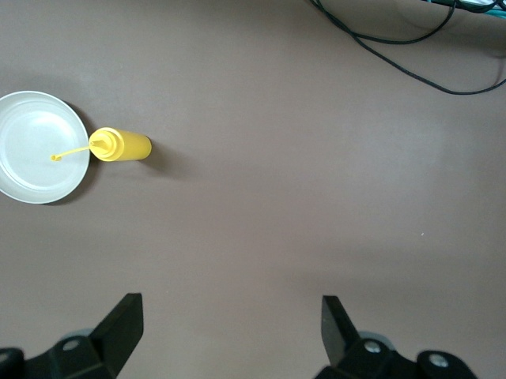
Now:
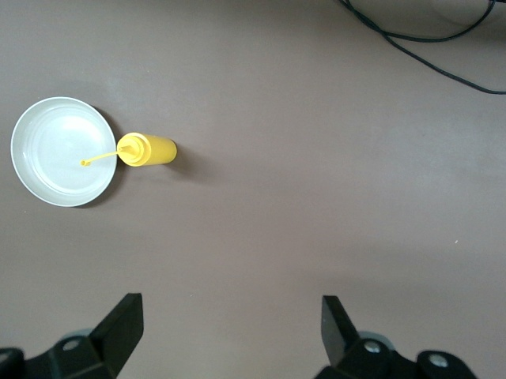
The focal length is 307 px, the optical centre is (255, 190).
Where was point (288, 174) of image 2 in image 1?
[262, 169]
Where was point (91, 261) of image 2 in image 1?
[63, 260]
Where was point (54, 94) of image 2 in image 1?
[22, 88]
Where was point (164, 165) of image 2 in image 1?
[138, 161]
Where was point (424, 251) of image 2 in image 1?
[392, 243]
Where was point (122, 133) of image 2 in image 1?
[95, 128]
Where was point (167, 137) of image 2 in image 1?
[141, 133]
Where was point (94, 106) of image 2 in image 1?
[65, 101]
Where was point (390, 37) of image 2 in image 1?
[359, 38]
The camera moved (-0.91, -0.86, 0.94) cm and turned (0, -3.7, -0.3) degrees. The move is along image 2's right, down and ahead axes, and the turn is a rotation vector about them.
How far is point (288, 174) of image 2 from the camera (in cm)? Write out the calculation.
In image 1: (262, 169)
Lens distortion: small
With the camera's turn undone = (262, 169) rotated by (0, 3.7, 0.3) degrees = (282, 169)
Disparity in x = 282 - 288 = -6 px, too small to triangulate
Estimated depth ≈ 56.4 cm
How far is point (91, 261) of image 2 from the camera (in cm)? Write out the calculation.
In image 1: (63, 260)
Lens distortion: small
With the camera's turn undone = (63, 260) rotated by (0, 3.7, 0.3) degrees = (89, 256)
Disparity in y = 256 - 261 = -5 px, too small to triangulate
Estimated depth ≈ 60.0 cm
